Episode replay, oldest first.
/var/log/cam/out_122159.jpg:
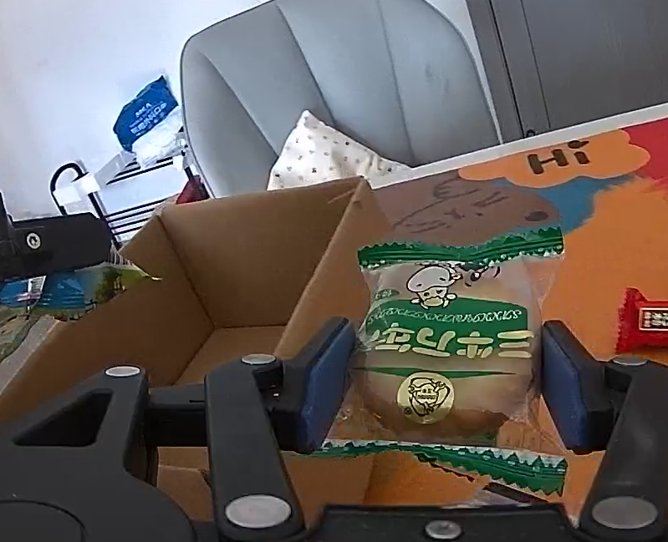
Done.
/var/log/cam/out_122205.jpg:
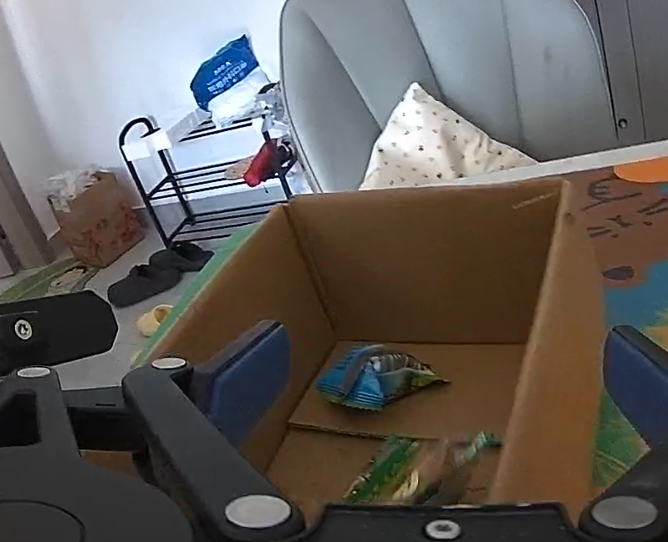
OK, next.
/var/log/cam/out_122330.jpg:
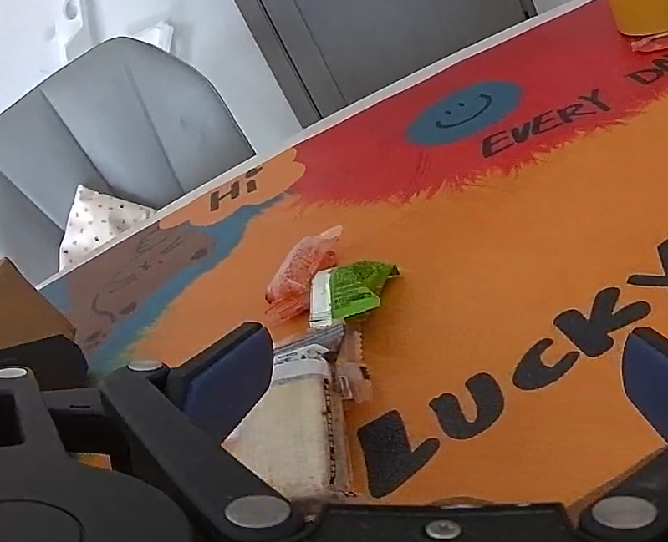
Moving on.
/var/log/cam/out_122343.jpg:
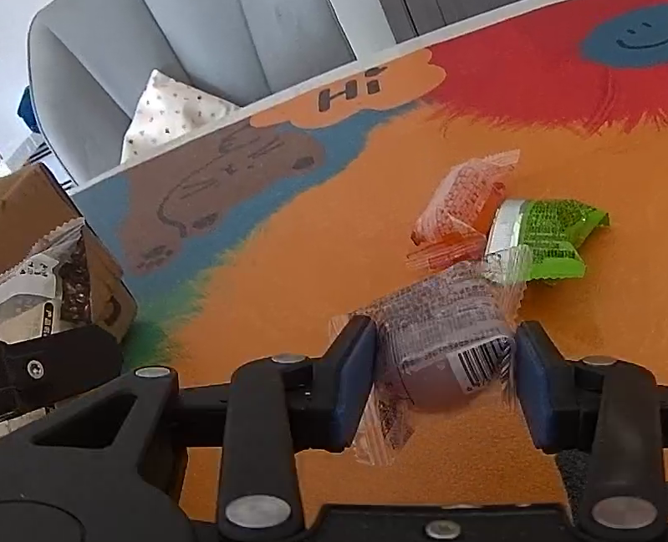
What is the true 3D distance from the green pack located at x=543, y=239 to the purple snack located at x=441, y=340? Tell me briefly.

Roughly 10.1 centimetres in a straight line.

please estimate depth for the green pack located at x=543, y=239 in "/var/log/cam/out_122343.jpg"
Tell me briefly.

Somewhere near 20.9 centimetres.

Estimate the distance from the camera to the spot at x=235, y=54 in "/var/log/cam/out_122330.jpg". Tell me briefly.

Maybe 190.1 centimetres.

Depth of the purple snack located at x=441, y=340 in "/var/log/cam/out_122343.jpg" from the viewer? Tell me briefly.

Its depth is about 12.6 centimetres.

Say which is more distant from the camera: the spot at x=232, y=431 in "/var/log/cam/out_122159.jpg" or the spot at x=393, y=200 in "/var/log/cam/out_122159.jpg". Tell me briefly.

The spot at x=393, y=200 in "/var/log/cam/out_122159.jpg" is farther.

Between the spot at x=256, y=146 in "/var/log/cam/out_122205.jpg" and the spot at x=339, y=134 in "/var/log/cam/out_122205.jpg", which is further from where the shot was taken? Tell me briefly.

The spot at x=256, y=146 in "/var/log/cam/out_122205.jpg" is deeper.

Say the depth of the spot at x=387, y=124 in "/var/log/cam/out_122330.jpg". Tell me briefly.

Approximately 52.0 centimetres.

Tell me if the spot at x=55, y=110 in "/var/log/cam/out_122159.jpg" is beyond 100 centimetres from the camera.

Yes.

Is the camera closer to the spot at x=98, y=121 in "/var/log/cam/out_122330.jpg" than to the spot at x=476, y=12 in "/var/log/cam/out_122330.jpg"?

Yes.

